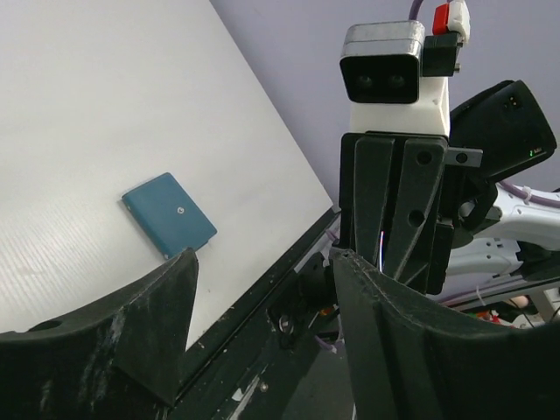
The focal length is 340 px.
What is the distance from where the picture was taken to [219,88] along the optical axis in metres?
0.651

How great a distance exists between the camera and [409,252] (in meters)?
0.183

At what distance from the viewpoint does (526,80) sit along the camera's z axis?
578mm

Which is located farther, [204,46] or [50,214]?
[204,46]

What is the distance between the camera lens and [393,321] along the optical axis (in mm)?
75

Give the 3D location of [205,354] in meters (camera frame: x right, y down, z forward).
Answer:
(-0.093, 0.170, 0.413)

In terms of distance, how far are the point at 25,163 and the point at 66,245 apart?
0.311 feet

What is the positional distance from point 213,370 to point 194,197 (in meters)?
0.235

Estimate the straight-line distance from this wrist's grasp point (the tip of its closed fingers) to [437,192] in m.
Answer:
0.109

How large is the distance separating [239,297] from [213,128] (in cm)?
29.2

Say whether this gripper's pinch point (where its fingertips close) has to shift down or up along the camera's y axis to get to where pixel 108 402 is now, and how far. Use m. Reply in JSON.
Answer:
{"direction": "down", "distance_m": 0.021}

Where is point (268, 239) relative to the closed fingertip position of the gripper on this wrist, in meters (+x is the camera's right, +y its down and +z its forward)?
(-0.018, 0.024, 0.435)

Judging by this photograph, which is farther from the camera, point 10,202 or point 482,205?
point 10,202

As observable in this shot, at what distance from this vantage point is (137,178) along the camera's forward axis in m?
0.439

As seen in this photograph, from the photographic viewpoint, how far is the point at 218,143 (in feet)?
1.925

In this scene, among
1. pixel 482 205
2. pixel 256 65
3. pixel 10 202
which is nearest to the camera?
pixel 482 205

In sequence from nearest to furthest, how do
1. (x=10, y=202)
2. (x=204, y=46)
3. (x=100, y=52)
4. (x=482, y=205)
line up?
(x=482, y=205) → (x=10, y=202) → (x=100, y=52) → (x=204, y=46)

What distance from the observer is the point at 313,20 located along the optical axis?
2.318 feet

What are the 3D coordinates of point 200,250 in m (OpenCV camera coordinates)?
(-0.112, 0.050, 0.469)

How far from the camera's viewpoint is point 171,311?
0.112 meters

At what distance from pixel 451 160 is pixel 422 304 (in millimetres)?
138

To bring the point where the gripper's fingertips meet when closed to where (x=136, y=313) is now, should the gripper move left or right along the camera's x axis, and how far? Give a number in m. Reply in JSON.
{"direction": "left", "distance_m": 0.030}

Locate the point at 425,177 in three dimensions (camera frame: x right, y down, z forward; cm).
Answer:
(7.8, -2.0, 18.5)

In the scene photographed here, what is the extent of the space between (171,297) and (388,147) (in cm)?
14.1

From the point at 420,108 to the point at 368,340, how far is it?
0.506ft

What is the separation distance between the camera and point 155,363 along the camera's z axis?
3.87 inches
